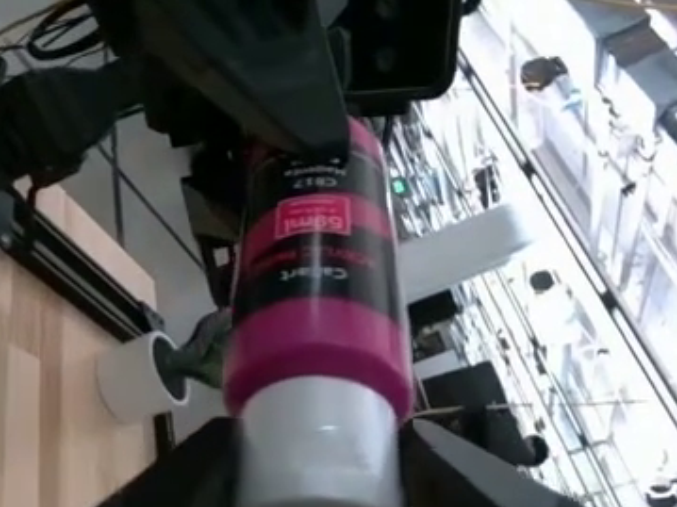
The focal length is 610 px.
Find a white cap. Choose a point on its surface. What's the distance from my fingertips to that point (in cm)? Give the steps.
Where the fingertips would meet: at (322, 444), depth ≈ 10.9 cm
White cap: at (319, 492), depth ≈ 8.7 cm
Ahead = object depth - fingertip depth = 8.7 - 10.9 = -2.2 cm
Right of the fingertips ≈ -0.3 cm
Down from the fingertips ≈ 0.3 cm
Total distance = √(ahead² + right² + down²) = √((-2.2)² + (-0.3)² + 0.3²) = 2.2 cm
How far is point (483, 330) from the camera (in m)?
5.025
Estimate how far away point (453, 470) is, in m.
0.084
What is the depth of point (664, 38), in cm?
370.8
